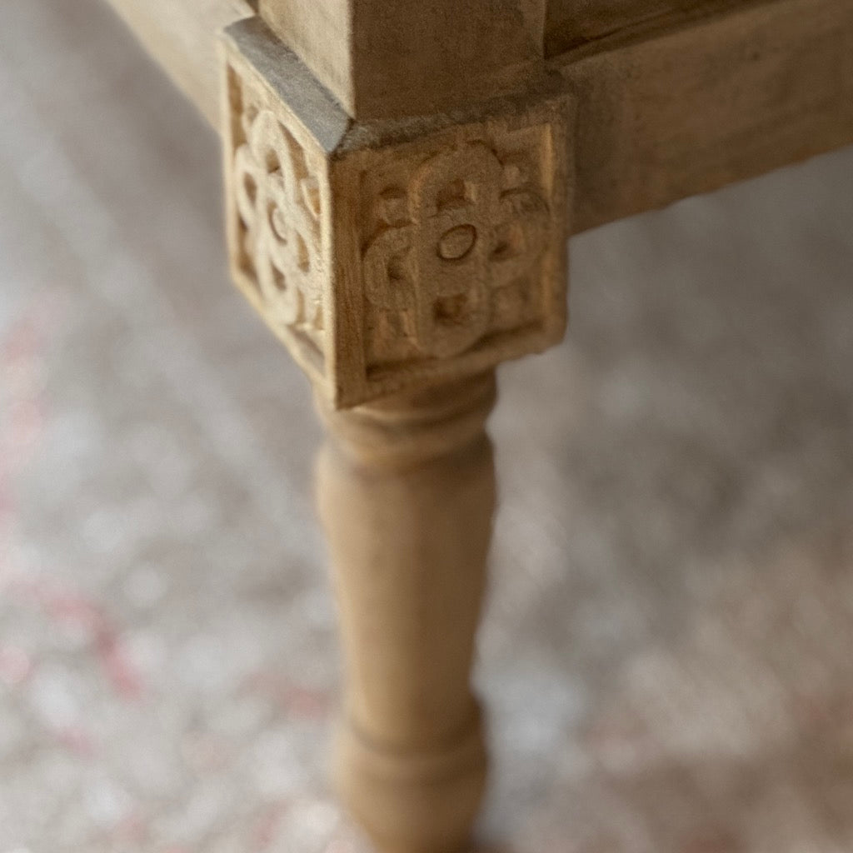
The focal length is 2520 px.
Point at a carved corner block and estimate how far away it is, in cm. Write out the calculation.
Position in the image: (391, 227)
Edge pixels: (226, 142), (565, 316)
Span in the image = sqrt((565 - 226)**2 + (316 - 142)**2) = 381 px
Real span ~ 9.5 cm
Distance = focal length * real span / span in the image = 2520 * 9.5 / 381 = 62.8 cm
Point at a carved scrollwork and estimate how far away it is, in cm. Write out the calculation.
Position in the image: (279, 221)
Edge pixels: (258, 108), (301, 330)
Span in the image = sqrt((301 - 258)**2 + (330 - 108)**2) = 226 px
Real span ~ 5.8 cm
Distance = focal length * real span / span in the image = 2520 * 5.8 / 226 = 64.7 cm
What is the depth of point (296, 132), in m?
0.611
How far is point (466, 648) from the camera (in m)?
0.748
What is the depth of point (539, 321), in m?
0.660
